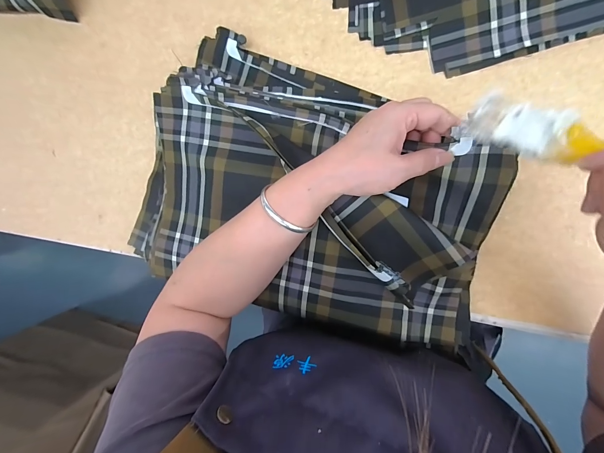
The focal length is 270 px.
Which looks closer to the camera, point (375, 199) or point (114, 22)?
point (375, 199)

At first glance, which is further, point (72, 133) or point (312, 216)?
point (72, 133)

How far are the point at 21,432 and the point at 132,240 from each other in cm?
94.7

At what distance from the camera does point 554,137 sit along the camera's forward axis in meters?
0.169

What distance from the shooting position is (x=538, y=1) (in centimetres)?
27.8

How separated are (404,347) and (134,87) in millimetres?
445

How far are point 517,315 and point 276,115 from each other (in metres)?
0.348

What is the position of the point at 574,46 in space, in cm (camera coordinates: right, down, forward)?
(28.4, -18.7, 28.6)

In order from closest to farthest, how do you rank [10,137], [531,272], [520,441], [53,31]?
[520,441], [531,272], [53,31], [10,137]

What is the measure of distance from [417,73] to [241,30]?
0.211 metres

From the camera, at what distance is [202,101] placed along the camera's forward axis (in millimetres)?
295

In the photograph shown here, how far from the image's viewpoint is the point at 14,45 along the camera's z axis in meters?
0.355

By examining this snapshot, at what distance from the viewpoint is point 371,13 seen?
0.306m

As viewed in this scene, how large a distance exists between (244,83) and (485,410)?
1.333 ft

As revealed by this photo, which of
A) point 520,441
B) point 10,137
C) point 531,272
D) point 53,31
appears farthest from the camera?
point 10,137

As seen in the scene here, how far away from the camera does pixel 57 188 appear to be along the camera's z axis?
14.47 inches

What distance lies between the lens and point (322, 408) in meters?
0.204

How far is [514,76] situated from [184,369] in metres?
0.429

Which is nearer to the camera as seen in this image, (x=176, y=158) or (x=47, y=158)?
(x=176, y=158)

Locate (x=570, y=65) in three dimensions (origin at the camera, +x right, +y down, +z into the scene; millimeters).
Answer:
(284, -170, 289)

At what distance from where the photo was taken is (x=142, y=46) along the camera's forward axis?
341 mm

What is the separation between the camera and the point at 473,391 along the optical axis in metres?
0.246

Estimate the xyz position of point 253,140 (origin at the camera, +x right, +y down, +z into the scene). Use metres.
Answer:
(-0.052, -0.094, 0.298)
